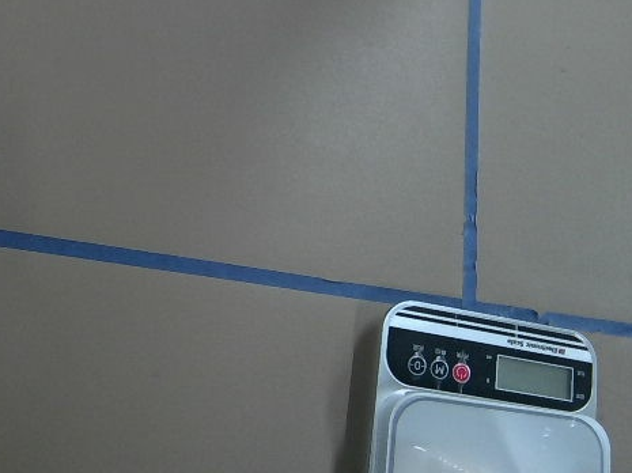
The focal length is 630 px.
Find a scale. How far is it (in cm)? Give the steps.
Position in the image: (485, 397)
Edges: (373, 432), (610, 455)
Size in pixels = √((610 - 373)² + (455 - 432)²) = 238 px
Physical size ≈ 14.7 cm
Distance = focal length × physical size / size in pixels = 630 × 14.7 / 238 = 38.9 cm
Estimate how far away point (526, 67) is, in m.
0.462
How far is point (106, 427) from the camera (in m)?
0.360
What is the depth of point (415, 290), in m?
0.413
